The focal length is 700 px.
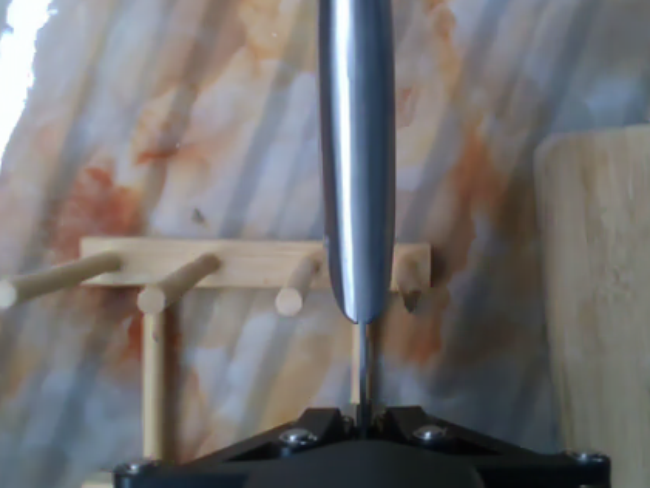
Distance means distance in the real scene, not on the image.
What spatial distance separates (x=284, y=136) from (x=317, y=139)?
15 mm

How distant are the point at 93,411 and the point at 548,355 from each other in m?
0.21

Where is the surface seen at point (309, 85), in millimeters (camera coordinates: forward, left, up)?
(321, 7, 73)

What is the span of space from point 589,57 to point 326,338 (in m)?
0.18

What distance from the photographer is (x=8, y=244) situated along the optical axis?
33.5cm

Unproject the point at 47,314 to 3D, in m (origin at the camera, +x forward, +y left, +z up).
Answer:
(0.337, 0.129, -0.032)

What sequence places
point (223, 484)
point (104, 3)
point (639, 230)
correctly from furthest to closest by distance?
1. point (104, 3)
2. point (639, 230)
3. point (223, 484)

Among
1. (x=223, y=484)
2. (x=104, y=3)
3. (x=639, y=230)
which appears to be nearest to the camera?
(x=223, y=484)

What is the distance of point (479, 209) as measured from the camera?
32.2 centimetres

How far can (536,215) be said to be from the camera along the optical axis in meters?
0.32

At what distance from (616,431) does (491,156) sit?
0.14 metres

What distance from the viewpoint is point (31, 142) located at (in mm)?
330

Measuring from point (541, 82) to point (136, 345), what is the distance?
225mm

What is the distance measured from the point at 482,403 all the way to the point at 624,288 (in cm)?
8.6

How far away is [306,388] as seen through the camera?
335 millimetres

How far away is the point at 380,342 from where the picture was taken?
13.02 inches

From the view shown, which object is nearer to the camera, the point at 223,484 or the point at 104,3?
the point at 223,484

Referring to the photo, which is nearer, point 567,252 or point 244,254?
point 567,252

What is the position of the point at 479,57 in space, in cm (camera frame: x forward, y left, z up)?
(31.6, -7.1, 8.6)

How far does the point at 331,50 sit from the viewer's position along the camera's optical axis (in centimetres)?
14.6

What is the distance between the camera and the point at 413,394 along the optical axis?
33.2 cm

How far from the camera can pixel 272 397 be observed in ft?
1.10
